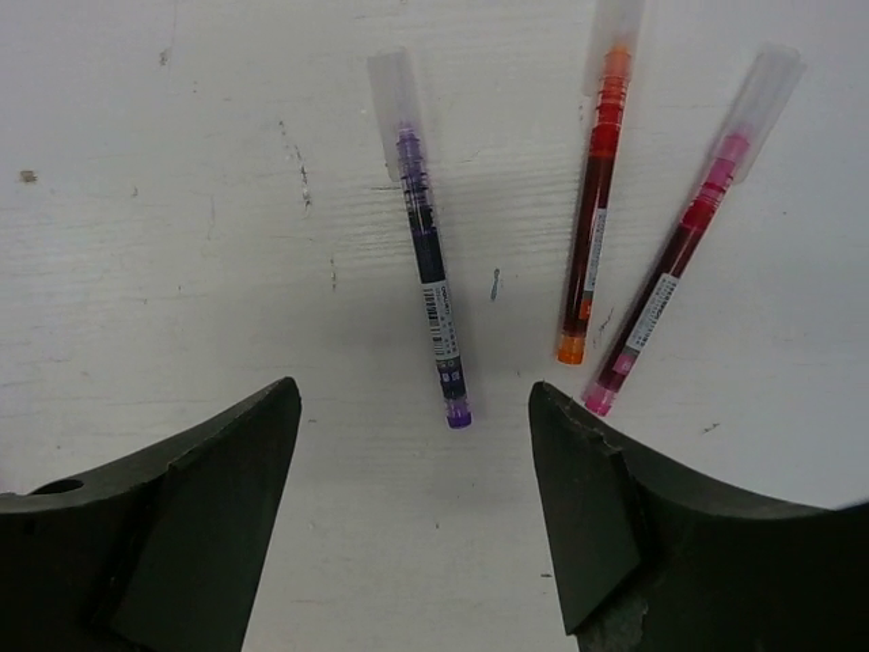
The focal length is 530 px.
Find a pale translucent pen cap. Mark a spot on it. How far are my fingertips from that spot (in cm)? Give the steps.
Where the fingertips would meet: at (412, 393), depth ≈ 14.9 cm
Pale translucent pen cap: at (390, 74), depth ≈ 19.3 cm
Ahead = object depth - fingertip depth = 19.3 - 14.9 = 4.4 cm
Right of the fingertips ≈ -1.0 cm
Down from the fingertips ≈ -11.1 cm
Straight-line distance = √(ahead² + right² + down²) = √(4.4² + (-1.0)² + (-11.1)²) = 12.0 cm
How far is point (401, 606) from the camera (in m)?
0.236
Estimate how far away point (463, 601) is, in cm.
23.3
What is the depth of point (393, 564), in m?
0.232
